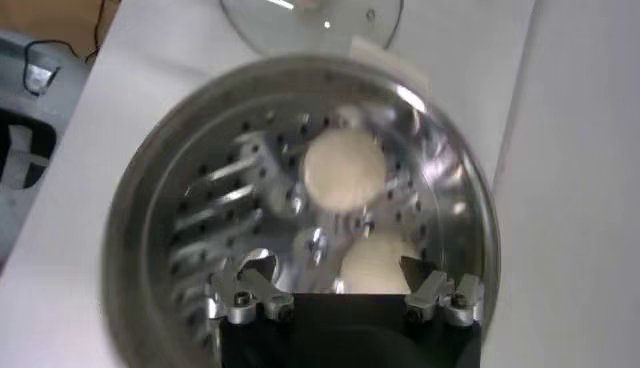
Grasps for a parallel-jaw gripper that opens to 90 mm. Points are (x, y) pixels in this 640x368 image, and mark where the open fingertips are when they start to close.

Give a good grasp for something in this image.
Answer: [[321, 125], [361, 215]]

